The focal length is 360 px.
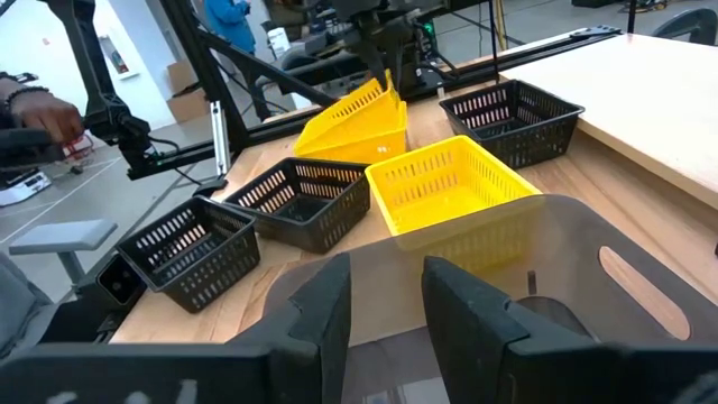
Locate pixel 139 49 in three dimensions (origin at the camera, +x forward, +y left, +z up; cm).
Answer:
(435.1, 261.3, 187.0)

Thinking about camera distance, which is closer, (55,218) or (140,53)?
(55,218)

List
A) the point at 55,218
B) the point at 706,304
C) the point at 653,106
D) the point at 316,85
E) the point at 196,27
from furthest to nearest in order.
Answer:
the point at 55,218 → the point at 316,85 → the point at 196,27 → the point at 653,106 → the point at 706,304

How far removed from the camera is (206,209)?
0.45 meters

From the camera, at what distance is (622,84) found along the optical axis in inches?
16.20

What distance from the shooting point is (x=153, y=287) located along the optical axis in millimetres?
331

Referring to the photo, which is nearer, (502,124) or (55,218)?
(502,124)

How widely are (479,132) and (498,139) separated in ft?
0.45

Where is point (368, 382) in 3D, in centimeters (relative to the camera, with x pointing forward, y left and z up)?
(24.8, -0.9, -12.2)

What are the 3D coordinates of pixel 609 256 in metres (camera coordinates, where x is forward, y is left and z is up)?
(0.194, -0.137, -0.028)

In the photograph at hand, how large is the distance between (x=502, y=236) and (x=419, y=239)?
57 mm

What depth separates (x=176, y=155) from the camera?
0.80 metres

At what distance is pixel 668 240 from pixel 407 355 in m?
0.21

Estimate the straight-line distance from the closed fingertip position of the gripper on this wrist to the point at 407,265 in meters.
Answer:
0.14

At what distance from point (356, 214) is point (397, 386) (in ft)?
0.66

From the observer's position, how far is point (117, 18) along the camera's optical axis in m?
4.16

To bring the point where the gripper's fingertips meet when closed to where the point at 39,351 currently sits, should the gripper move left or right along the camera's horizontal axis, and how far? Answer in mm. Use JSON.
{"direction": "left", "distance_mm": 41}

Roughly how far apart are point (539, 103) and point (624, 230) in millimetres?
215

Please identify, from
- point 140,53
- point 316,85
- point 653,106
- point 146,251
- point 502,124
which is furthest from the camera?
point 140,53

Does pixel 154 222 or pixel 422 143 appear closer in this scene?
pixel 154 222

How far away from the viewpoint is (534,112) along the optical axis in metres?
0.46

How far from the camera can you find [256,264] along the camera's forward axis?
1.304ft

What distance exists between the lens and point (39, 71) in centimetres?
406.2

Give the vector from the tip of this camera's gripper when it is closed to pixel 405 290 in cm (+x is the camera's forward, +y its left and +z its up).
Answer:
(14.7, -2.4, -4.2)

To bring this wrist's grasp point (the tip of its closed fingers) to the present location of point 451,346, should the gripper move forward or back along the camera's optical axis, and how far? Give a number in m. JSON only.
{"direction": "back", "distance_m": 0.026}

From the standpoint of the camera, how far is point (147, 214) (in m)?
2.78

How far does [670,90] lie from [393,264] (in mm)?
363
